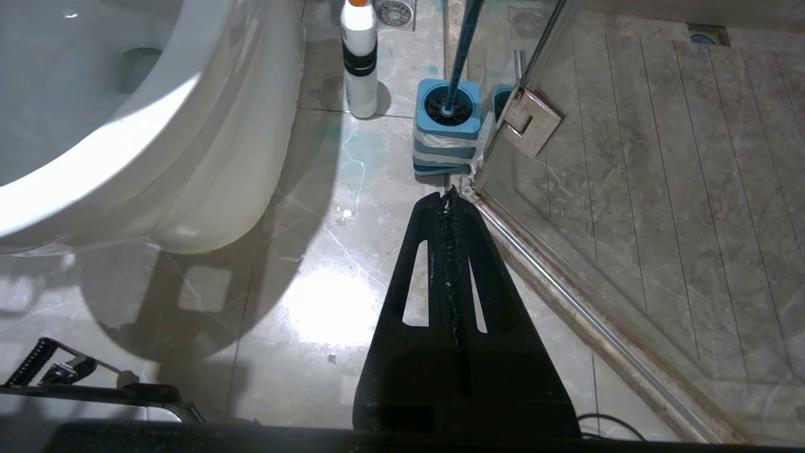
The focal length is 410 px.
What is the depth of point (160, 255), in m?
0.713
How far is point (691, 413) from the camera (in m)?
0.594
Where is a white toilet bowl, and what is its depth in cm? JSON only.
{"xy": [156, 126], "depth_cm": 34.4}
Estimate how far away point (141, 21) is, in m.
0.556
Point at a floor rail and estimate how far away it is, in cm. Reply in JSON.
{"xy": [597, 326], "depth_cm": 64.1}
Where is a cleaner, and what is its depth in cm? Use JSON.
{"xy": [360, 63], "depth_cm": 66.6}
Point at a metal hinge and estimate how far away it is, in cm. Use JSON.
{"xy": [531, 117], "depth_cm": 48.4}
